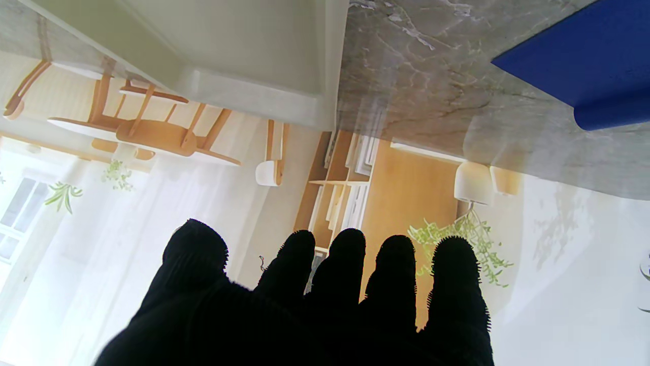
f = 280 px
The spot at x=369, y=235 vs the spot at x=427, y=132: is the first one nearer the camera?
=> no
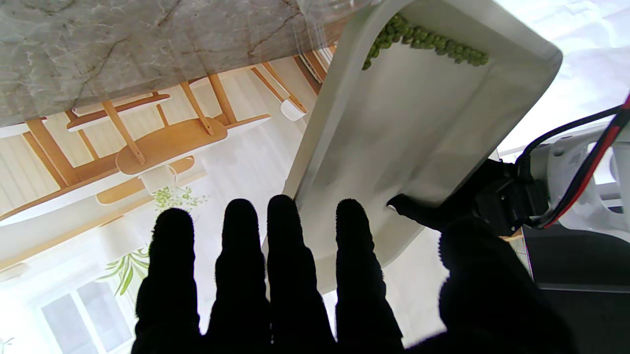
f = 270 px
The spot at x=475, y=55 vs the spot at x=220, y=195: is the first one nearer the camera?
=> yes
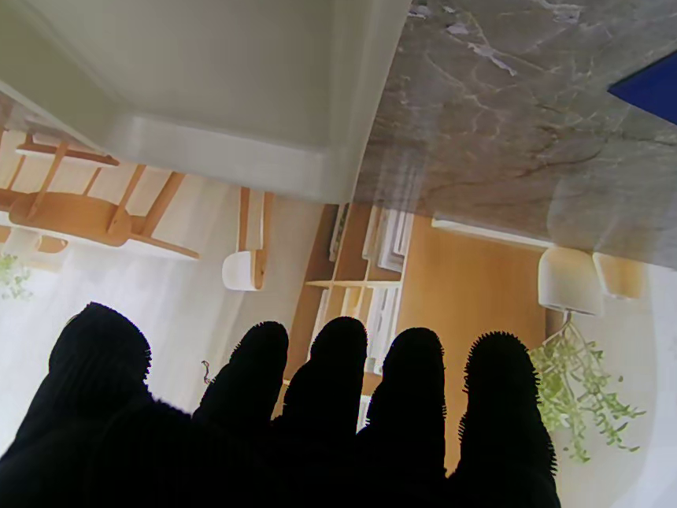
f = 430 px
The spot at x=456, y=157 vs the spot at x=120, y=228: is the first one nearer the camera?
=> yes
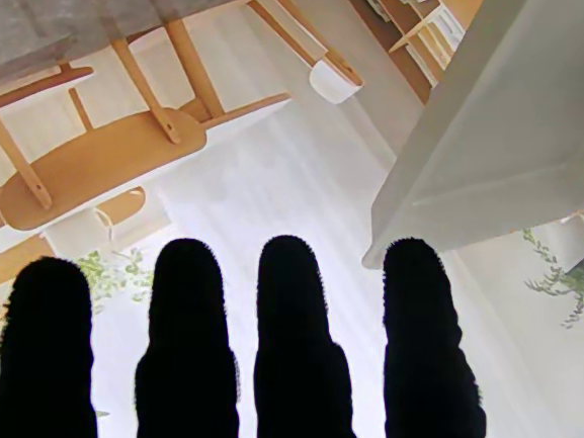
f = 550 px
The spot at x=42, y=35 vs the spot at x=440, y=19: is the first one nearer the camera?
=> yes
